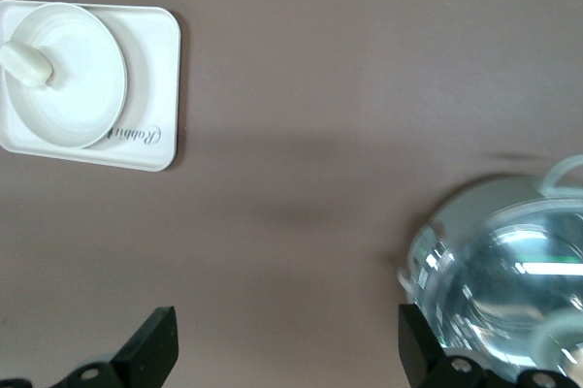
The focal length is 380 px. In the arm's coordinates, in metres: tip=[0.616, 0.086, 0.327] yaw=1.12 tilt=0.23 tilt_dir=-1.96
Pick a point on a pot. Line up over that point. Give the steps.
Pot: pixel (511, 275)
Where the gripper would land: (359, 188)
Offset right in the picture ≈ 0.175 m
Offset up in the picture ≈ -0.086 m
Picture right, in the arm's axes = (cos(yaw), sin(yaw)) = (cos(1.12), sin(1.12)) = (0.436, 0.900)
Picture up, in the arm's axes = (-sin(yaw), cos(yaw)) = (-0.900, 0.436)
Move = offset right · picture right + offset up · picture up = 0.175 · (0.436, 0.900) + (-0.086) · (-0.900, 0.436) = (0.154, 0.120) m
New position = tip + move = (0.616, 0.086) + (0.154, 0.120) = (0.770, 0.206) m
Length of the move = √(0.154² + 0.120²) = 0.195 m
Lined up to begin with (within 0.02 m)? 0.195 ≥ 0.02, so no
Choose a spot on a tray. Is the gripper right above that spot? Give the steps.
Tray: pixel (141, 142)
Where the gripper would land: (359, 188)
Offset right in the picture ≈ -0.308 m
Offset up in the picture ≈ 0.060 m
Picture right, in the arm's axes = (cos(yaw), sin(yaw)) = (cos(1.12), sin(1.12)) = (0.436, 0.900)
Picture up, in the arm's axes = (-sin(yaw), cos(yaw)) = (-0.900, 0.436)
Move = offset right · picture right + offset up · picture up = -0.308 · (0.436, 0.900) + 0.060 · (-0.900, 0.436) = (-0.188, -0.251) m
New position = tip + move = (0.616, 0.086) + (-0.188, -0.251) = (0.428, -0.165) m
Length of the move = √((-0.188)² + (-0.251)²) = 0.314 m
Lined up (within 0.02 m)? 0.314 ≥ 0.02, so no
